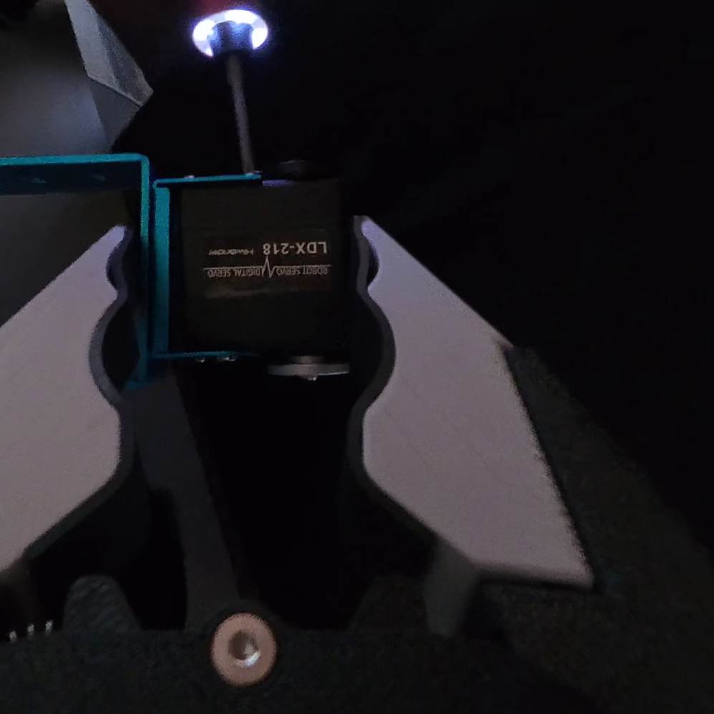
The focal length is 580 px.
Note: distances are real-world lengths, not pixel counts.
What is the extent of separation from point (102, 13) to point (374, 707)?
34.2cm

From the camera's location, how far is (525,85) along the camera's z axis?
0.224 m

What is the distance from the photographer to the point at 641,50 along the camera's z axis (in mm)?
211

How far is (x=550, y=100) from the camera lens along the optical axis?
221 millimetres

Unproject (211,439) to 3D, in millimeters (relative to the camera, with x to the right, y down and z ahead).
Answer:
(-62, 33, 239)

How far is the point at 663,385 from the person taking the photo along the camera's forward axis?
0.207 m

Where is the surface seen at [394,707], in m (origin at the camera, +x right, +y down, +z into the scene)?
(0.002, 0.028, 0.054)

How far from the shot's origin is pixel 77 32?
295 mm

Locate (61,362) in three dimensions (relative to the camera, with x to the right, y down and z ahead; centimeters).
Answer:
(-4.6, 0.1, 8.3)

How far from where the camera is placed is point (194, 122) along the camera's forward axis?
0.931 ft

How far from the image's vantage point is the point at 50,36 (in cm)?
26.3

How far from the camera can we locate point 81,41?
0.958ft

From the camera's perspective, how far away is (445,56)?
0.237 m
